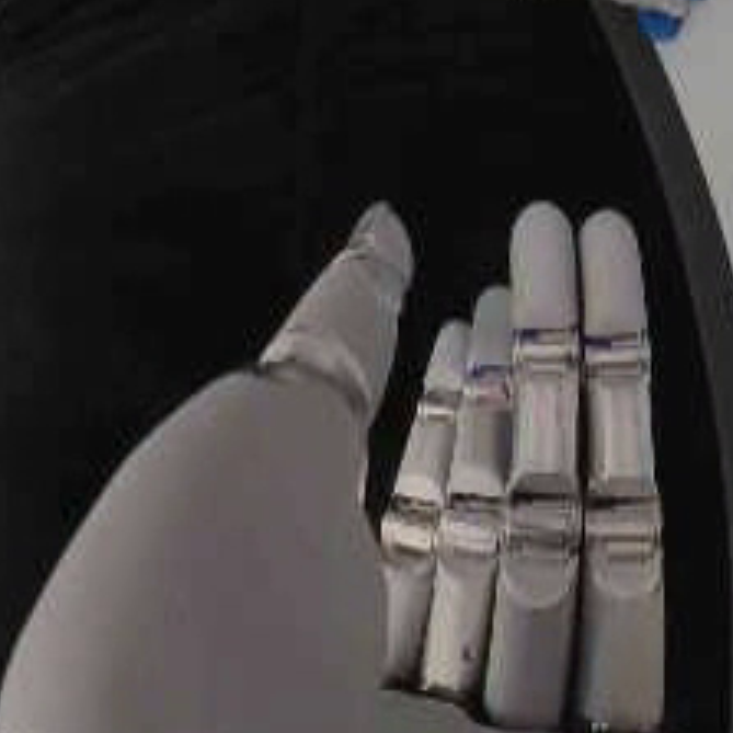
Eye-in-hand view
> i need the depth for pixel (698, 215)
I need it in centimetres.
I'd say 26.8 cm.
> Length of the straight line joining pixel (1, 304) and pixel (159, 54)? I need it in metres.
I get 0.647 m.
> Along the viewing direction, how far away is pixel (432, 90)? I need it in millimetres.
Roughly 839 mm.
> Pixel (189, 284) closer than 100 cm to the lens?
yes
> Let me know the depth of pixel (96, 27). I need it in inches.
Roughly 43.7 in.
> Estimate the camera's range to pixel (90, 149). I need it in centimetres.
The camera is 94.8 cm from pixel (90, 149).
